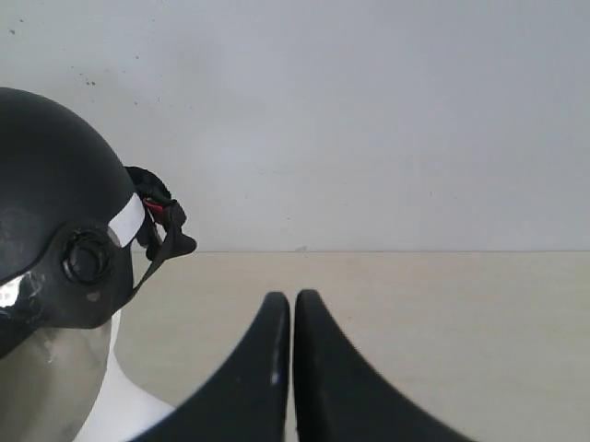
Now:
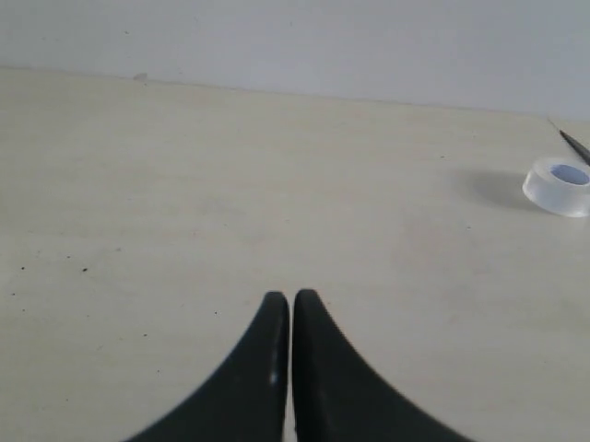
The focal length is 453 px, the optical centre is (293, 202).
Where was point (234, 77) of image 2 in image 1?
[383, 243]
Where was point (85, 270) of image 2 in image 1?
out of view
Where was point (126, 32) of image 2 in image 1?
[290, 220]
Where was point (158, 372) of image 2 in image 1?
out of view
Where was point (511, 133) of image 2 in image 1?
out of view
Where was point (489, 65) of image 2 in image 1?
out of view
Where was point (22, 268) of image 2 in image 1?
out of view
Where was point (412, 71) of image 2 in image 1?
[565, 222]
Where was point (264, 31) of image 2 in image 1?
[407, 205]
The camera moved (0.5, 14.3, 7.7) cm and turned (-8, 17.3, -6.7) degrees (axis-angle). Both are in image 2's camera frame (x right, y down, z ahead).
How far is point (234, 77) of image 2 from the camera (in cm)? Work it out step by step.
Match in image 1: (383, 243)
Lens distortion: small
Without the rotation = (383, 243) rotated by (8, -17.3, 6.7) degrees = (243, 181)
Parallax in y = 181 - 77 = 104 px
Pixels from centre = 181 - 202 = -21 px
Depth = (focal length · move down - pixels from centre · move ahead) / parallax = (453 · 14.3 - (-21) · 7.7) / 104 = (6477.9 - (-161.7)) / 104 = 6639.6 / 104 = 63.8 cm
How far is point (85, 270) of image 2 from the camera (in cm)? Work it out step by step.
Match in image 1: out of view, so can't triangulate
Depth ≈ 34.3 cm
